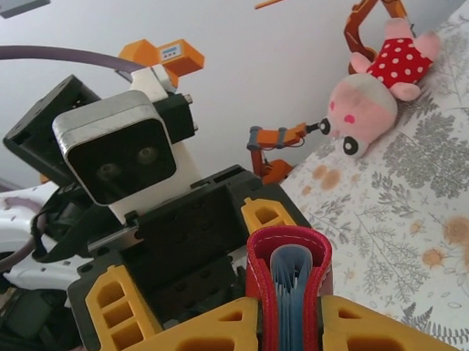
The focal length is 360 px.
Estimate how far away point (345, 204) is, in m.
0.524
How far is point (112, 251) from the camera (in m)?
0.179
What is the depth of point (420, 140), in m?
0.478
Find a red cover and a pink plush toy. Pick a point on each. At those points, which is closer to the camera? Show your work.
Red cover: at (265, 240), depth ≈ 10.5 cm
Pink plush toy: at (363, 103), depth ≈ 50.1 cm
Compare the depths: 10.5 < 50.1
Answer: red cover
